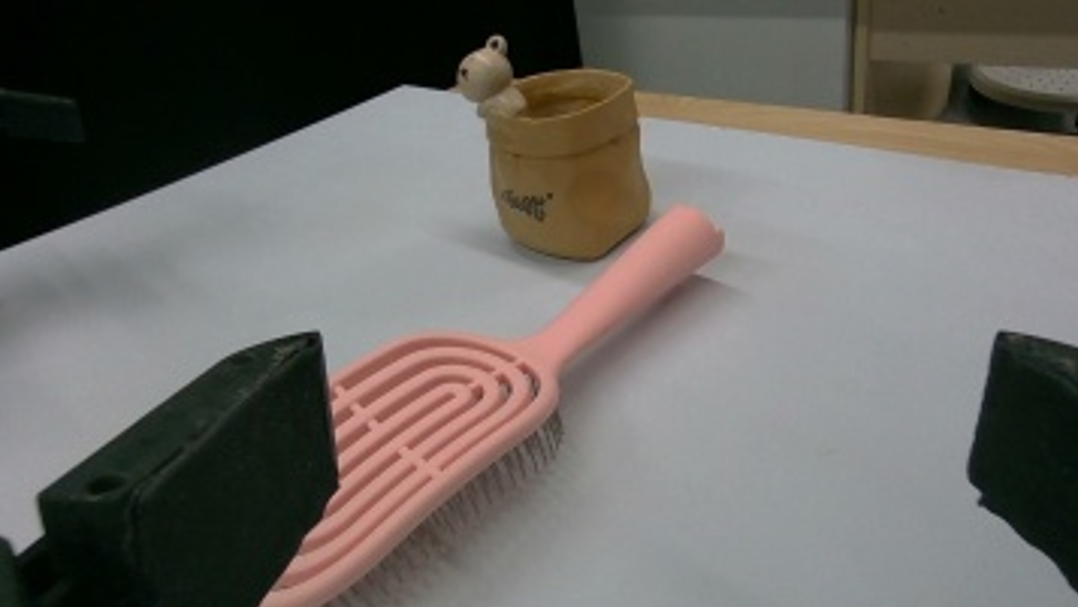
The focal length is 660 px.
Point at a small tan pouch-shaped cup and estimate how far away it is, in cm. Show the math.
Location: (566, 170)
Endpoints: (494, 178), (640, 154)
Apparent size = sqrt((640 - 494)^2 + (178 - 154)^2) = 148 px
True size: about 7.4 cm
Depth = focal length * true size / apparent size = 660 * 7.4 / 148 = 33.0 cm
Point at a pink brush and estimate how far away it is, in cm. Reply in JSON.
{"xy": [448, 397], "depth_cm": 21.9}
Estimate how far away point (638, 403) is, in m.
0.244
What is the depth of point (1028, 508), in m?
0.077
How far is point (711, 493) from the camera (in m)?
0.205
